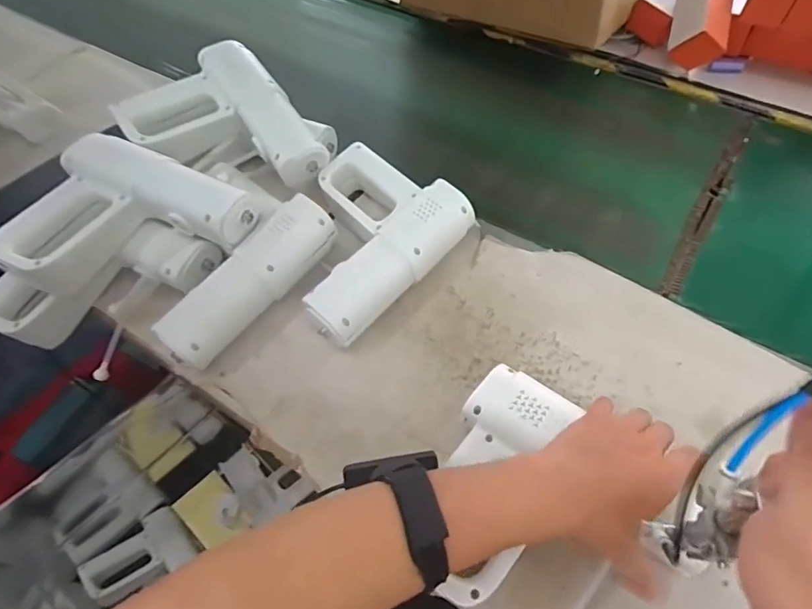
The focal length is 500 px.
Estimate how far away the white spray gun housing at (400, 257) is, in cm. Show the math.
Opposite edges: (461, 192), (322, 332)
Real span: about 22.6 cm
Span in the image = sqrt((461 - 322)^2 + (332 - 192)^2) = 197 px
Depth = focal length * real span / span in the image = 500 * 22.6 / 197 = 57.4 cm
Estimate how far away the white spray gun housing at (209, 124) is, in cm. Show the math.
Opposite edges: (111, 109), (333, 156)
Real span: about 27.7 cm
Span in the image = sqrt((333 - 111)^2 + (156 - 109)^2) = 227 px
Depth = focal length * real span / span in the image = 500 * 27.7 / 227 = 61.0 cm
